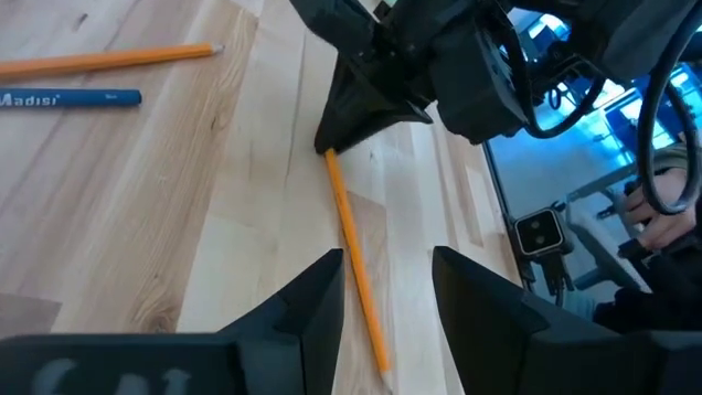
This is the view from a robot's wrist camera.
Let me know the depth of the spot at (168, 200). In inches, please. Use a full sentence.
From where the picture was taken, the spot at (168, 200) is about 7.3 in away.
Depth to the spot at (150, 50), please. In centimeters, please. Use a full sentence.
The spot at (150, 50) lies at roughly 21.9 cm from the camera.
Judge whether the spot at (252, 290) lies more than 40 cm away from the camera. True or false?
False.
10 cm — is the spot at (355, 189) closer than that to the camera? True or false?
False.
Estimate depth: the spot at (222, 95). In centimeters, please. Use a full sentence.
Looking through the camera, the spot at (222, 95) is about 24.3 cm away.
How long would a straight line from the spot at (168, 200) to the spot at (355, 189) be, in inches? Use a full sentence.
Measured point to point, the spot at (168, 200) and the spot at (355, 189) are 5.4 in apart.
